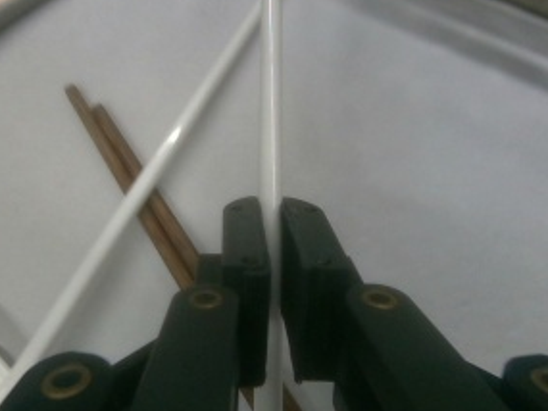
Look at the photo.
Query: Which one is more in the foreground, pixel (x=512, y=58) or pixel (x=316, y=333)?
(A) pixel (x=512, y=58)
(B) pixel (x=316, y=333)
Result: (B) pixel (x=316, y=333)
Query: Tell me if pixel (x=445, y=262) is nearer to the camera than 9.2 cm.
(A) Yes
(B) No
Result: (B) No
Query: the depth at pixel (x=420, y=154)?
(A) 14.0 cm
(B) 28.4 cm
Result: (A) 14.0 cm
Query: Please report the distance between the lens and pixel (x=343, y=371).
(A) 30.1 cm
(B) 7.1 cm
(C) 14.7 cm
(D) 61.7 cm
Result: (B) 7.1 cm
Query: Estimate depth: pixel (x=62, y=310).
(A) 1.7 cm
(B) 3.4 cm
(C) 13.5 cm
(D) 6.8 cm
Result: (C) 13.5 cm
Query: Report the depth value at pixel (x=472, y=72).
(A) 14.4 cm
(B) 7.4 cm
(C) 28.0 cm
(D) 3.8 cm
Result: (A) 14.4 cm
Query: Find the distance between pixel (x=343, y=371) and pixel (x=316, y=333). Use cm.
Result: 0.7 cm
